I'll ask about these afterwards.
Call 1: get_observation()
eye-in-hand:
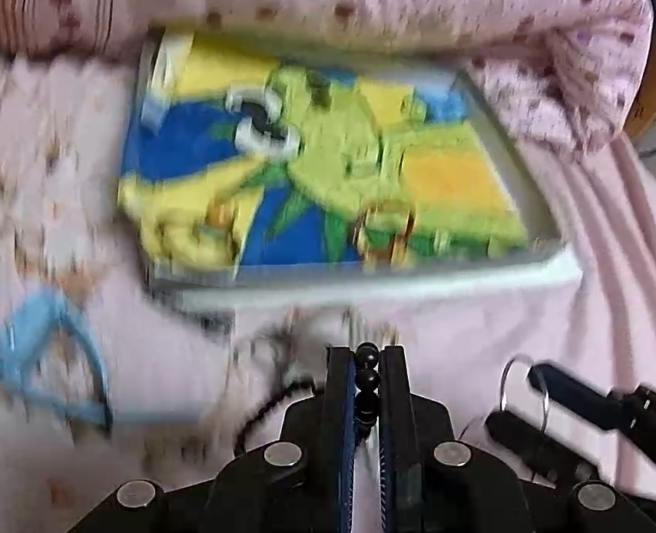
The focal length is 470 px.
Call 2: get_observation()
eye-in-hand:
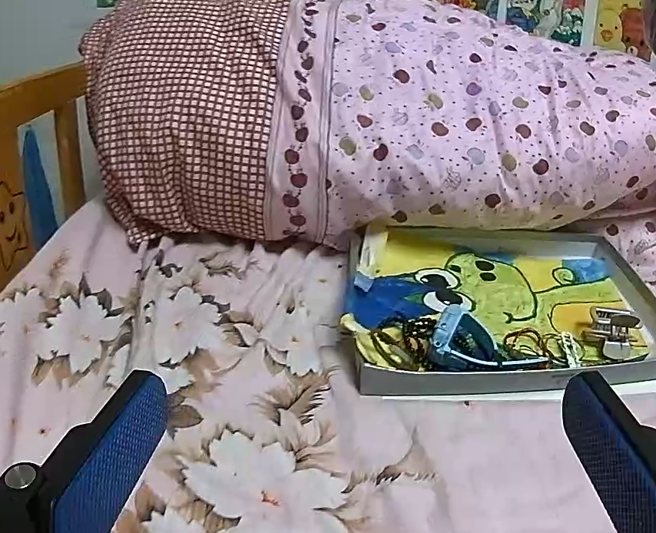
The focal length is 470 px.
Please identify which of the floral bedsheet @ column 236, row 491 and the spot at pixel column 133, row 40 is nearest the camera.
The floral bedsheet @ column 236, row 491
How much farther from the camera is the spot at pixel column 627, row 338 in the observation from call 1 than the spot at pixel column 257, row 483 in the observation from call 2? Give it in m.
0.070 m
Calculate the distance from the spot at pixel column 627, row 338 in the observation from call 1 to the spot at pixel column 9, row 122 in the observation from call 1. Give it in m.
About 0.558 m
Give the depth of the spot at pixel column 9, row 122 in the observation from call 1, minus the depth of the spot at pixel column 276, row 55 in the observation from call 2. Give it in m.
-0.220 m
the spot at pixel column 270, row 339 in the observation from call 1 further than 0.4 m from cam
Nope
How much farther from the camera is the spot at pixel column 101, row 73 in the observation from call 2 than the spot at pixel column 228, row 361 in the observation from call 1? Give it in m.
0.259 m
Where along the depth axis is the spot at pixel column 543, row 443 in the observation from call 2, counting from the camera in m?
About 0.336 m
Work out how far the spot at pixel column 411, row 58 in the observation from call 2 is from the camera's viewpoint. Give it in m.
About 0.535 m
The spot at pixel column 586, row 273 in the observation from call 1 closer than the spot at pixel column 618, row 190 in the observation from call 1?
Yep
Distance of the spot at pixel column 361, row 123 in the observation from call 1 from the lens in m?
About 0.422 m
